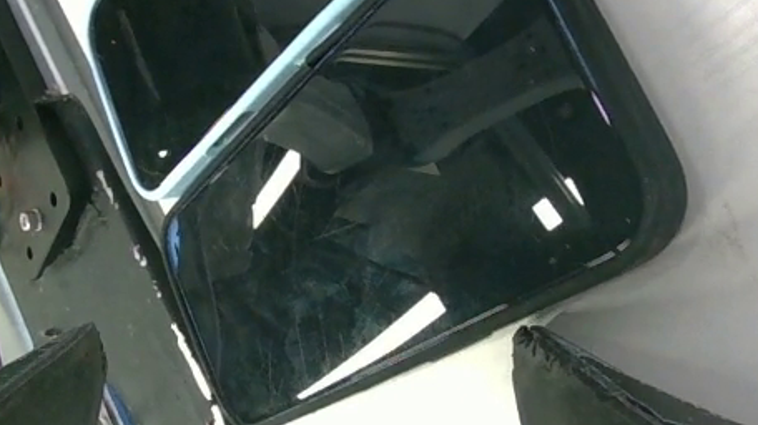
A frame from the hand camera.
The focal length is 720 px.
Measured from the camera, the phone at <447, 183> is 148 mm away.
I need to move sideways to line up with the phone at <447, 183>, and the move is 29 mm right.
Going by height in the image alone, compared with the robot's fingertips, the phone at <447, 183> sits higher.
